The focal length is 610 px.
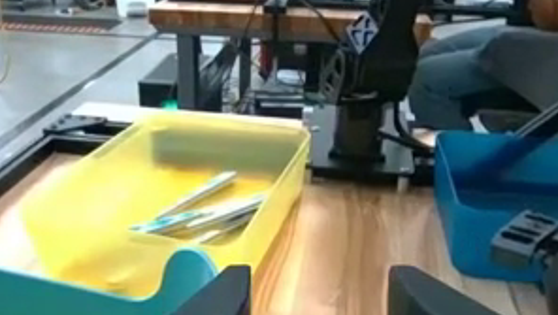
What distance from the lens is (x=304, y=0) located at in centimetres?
173.3

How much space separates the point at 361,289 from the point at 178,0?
4.764ft

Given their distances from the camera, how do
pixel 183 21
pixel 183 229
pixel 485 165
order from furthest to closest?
pixel 183 21 → pixel 485 165 → pixel 183 229

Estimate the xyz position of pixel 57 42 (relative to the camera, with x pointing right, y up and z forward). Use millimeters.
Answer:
(-1647, 851, 4561)

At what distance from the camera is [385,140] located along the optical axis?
715 mm

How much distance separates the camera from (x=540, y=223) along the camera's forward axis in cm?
41.4

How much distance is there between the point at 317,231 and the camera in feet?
1.92

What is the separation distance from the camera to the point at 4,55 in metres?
4.20

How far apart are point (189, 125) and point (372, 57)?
22.1 centimetres

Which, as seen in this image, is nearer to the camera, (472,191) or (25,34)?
(472,191)

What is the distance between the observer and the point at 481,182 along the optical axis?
0.67 meters

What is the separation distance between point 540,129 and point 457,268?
8.21 inches

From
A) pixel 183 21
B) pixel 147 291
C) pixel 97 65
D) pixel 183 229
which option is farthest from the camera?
pixel 97 65

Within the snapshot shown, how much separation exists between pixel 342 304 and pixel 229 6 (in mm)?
1373

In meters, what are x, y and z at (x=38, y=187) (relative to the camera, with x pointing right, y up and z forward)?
(-0.255, -0.032, 0.642)

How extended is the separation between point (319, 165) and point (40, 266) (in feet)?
1.04

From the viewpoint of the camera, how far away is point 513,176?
659 millimetres

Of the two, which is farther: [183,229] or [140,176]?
[140,176]

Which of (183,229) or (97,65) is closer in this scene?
(183,229)

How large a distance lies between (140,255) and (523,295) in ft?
1.02

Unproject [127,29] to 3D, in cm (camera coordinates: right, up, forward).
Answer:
(-119.4, 100.4, 484.5)

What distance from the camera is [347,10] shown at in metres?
1.72

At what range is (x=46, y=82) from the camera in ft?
12.10
